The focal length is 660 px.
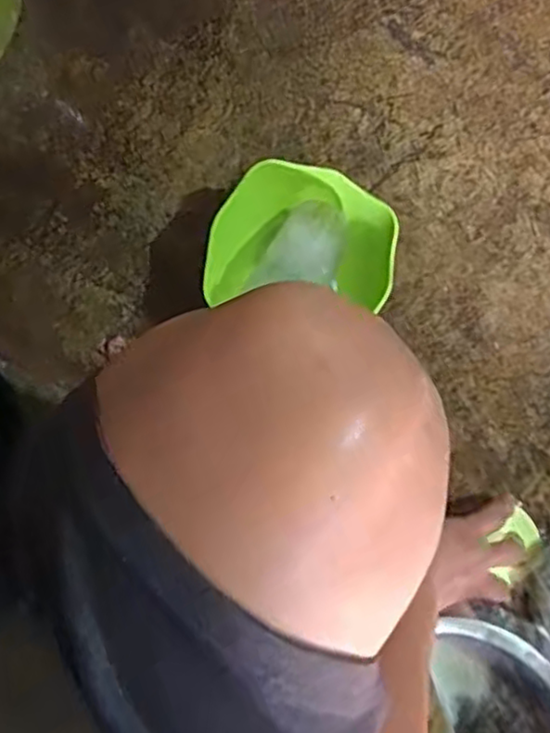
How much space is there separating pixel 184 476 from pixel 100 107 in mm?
564

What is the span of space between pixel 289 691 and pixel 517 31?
69.3cm

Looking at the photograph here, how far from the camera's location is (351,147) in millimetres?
669

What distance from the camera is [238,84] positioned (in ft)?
2.204

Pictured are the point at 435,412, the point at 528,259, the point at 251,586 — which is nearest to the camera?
the point at 251,586

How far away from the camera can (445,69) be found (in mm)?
670

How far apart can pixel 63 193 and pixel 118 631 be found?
21.19 inches

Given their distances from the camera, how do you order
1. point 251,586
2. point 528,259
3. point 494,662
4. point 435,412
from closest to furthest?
1. point 251,586
2. point 435,412
3. point 494,662
4. point 528,259

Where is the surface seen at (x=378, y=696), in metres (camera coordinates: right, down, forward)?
(0.042, 0.125, 0.294)

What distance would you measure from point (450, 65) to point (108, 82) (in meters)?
0.378

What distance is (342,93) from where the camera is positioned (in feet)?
2.203

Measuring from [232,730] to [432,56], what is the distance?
0.654 m

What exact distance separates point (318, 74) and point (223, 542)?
1.916ft

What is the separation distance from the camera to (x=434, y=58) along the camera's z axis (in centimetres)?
67.0

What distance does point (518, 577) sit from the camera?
656 millimetres

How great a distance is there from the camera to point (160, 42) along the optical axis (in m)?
0.672

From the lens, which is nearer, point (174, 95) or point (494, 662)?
point (494, 662)

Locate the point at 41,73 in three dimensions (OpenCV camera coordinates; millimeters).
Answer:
(-255, -318, 671)

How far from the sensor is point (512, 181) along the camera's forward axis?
2.190 feet

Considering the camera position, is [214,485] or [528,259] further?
[528,259]

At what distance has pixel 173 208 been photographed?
0.669 meters

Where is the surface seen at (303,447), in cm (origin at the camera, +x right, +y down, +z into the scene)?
(1.0, 2.4, 22.9)

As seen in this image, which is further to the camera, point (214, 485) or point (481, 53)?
point (481, 53)
